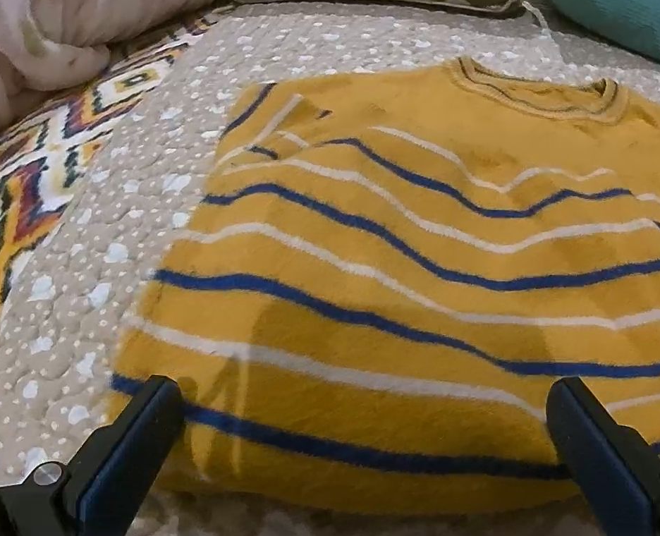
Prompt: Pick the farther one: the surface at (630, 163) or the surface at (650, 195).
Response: the surface at (630, 163)

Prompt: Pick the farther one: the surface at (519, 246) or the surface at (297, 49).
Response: the surface at (297, 49)

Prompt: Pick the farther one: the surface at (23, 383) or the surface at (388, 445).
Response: the surface at (23, 383)

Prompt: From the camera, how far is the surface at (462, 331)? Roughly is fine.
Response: 0.13 meters

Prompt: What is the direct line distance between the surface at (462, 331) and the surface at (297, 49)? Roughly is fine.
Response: 0.35 meters

